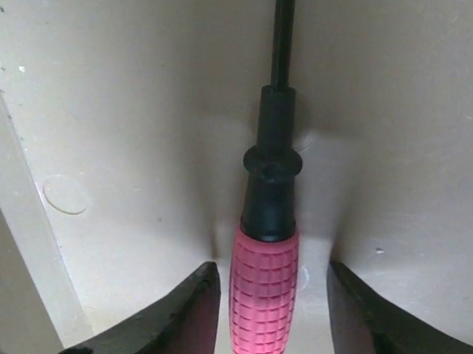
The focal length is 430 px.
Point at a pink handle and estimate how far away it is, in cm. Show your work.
Location: (264, 261)
Edges: (230, 297), (293, 301)
Size in pixels = √((293 − 230)² + (301 − 297)²) = 63 px
Real size ≈ 2.1 cm
Distance = focal length × real size ÷ size in pixels = 430 × 2.1 ÷ 63 = 14.3 cm
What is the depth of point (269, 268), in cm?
13.4
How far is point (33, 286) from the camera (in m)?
0.161
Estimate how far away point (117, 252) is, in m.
0.157
